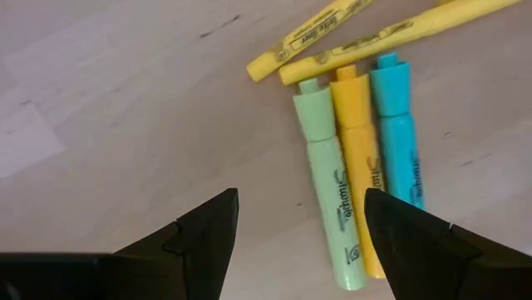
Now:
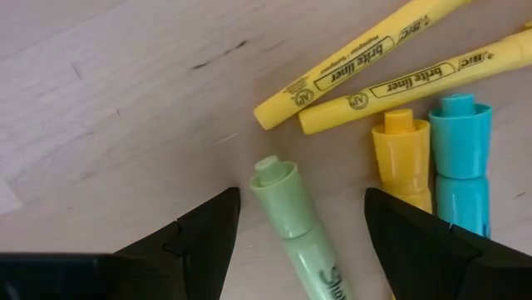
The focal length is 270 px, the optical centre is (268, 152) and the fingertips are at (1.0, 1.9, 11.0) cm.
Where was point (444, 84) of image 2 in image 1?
[381, 45]
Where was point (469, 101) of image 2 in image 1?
[393, 57]
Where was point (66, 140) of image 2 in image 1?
[100, 94]
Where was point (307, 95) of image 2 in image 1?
[285, 53]
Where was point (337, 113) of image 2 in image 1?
[306, 67]
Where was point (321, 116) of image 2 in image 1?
[295, 70]
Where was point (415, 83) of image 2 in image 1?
[361, 44]
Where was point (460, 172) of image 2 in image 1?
[392, 110]
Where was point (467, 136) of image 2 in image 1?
[394, 82]
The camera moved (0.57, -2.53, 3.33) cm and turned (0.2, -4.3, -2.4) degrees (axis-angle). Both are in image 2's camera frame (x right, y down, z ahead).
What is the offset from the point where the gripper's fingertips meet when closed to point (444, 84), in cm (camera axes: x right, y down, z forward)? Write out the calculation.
Same point in image 1: (381, 45)
Lens distortion: small
Without the rotation = (381, 45) rotated by (-0.2, 4.3, 2.4) degrees = (410, 48)
Disparity in y = 48 - 84 = -36 px
Pixels from centre = 48 - 152 = -104 px
Depth = (focal length · move down - pixels from centre · move ahead) / disparity = (270 · (-2.53) - (-104) · 3.33) / (-36) = (-683.1 - (-346.32)) / (-36) = -336.78 / (-36) = 9.4 cm
Right of the camera = (x - centre x) · depth / focal length = (444 - 268) · 9.4 / 270 = 6.1 cm
Down from the camera = (y - centre y) · depth / focal length = (84 - 152) · 9.4 / 270 = -2.4 cm
From the fingertips = (right, down, depth) - fingertips = (6.1, -2.4, 9.4) - (1.0, 1.9, 11.0) = (5.1, -4.3, -1.6) cm
Between the fingers? no
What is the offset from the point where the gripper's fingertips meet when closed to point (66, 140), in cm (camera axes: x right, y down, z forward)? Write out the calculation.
Same point in image 1: (100, 94)
Lens distortion: small
Without the rotation = (100, 94) rotated by (-0.2, 4.3, 2.4) degrees = (129, 91)
Disparity in x = 129 - 66 = 63 px
Pixels from centre = 129 - 268 = -139 px
Depth = (focal length · move right - pixels from centre · move ahead) / disparity = (270 · 0.57 - (-139) · 3.33) / 63 = (153.9 - (-462.87)) / 63 = 616.77 / 63 = 9.8 cm
Right of the camera = (x - centre x) · depth / focal length = (66 - 268) · 9.8 / 270 = -7.3 cm
Down from the camera = (y - centre y) · depth / focal length = (140 - 152) · 9.8 / 270 = -0.4 cm
From the fingertips = (right, down, depth) - fingertips = (-7.3, -0.4, 9.8) - (1.0, 1.9, 11.0) = (-8.3, -2.3, -1.2) cm
Between the fingers? no
